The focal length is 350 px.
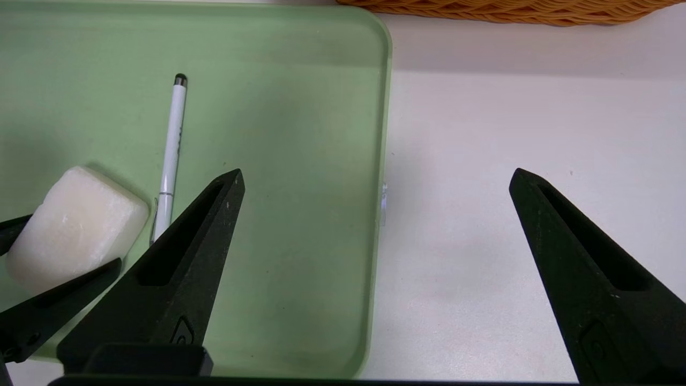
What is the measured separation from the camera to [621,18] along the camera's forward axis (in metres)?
0.237

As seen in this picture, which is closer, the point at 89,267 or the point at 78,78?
the point at 89,267

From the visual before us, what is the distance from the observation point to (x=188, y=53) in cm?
27.6

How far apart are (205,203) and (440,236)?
0.585ft

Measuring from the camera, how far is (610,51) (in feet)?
0.865

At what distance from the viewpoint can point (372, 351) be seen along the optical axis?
231mm

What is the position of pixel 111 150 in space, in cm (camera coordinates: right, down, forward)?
(-17.9, -3.6, 26.4)

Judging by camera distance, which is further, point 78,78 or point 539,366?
point 78,78

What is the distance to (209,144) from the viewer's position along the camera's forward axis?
0.261 m

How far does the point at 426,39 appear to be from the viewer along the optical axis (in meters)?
0.277

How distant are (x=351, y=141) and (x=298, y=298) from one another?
118 millimetres

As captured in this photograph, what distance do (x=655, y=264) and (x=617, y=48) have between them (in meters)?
0.162

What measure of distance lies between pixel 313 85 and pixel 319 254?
128 mm

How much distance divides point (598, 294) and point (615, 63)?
0.869ft

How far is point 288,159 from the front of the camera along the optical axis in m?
0.257

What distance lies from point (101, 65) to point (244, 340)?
24.5 cm

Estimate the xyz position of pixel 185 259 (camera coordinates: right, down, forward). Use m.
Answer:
(-0.039, 0.015, 0.085)

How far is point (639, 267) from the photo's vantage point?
8.2 centimetres

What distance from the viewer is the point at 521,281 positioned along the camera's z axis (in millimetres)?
235

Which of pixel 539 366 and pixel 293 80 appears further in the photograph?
pixel 293 80

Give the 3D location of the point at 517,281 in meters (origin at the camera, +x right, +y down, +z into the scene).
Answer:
(0.116, 0.057, 0.235)
